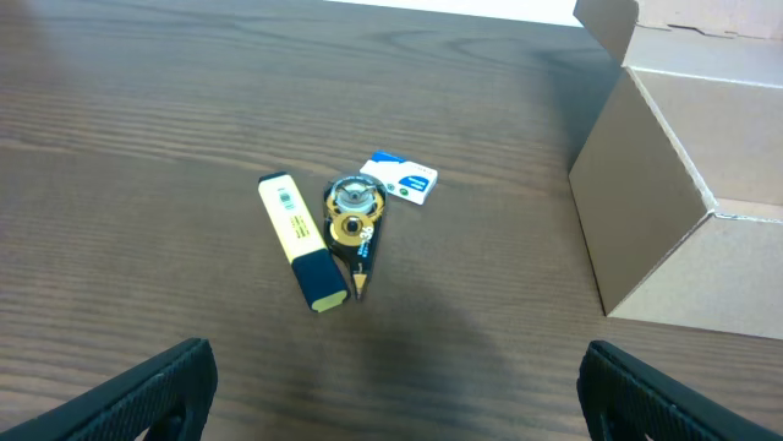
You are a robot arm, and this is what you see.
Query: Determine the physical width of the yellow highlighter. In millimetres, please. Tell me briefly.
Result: Around 24 mm across.
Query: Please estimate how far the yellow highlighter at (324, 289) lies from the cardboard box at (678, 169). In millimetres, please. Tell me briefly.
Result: About 199 mm, straight-line.
